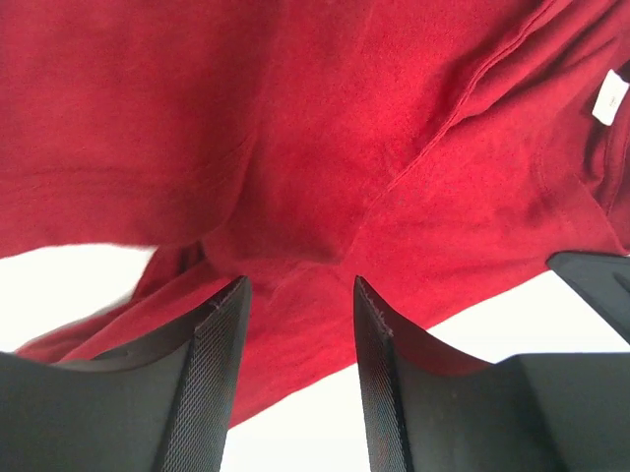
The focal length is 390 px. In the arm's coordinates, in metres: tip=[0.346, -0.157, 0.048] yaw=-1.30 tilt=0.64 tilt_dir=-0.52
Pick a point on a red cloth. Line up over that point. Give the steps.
Red cloth: pixel (409, 145)
Spot straight below the gripper: (275, 256)
Gap right in the image ≈ 0.066 m
Gap up in the image ≈ 0.043 m
Image right, in the arm's axes = (cos(yaw), sin(yaw)) = (cos(-1.30), sin(-1.30)) = (0.267, -0.964)
Image up, in the arm's axes = (-sin(yaw), cos(yaw)) = (0.964, 0.267)
Move = gap right × image right + gap up × image up = 0.066 × (0.267, -0.964) + 0.043 × (0.964, 0.267) = (0.059, -0.052) m
New position = tip + move = (0.346, -0.157) + (0.059, -0.052) = (0.405, -0.209) m
Length of the move = √(0.059² + (-0.052)²) = 0.079 m
Lined up to begin with (within 0.02 m)? 0.079 ≥ 0.02, so no
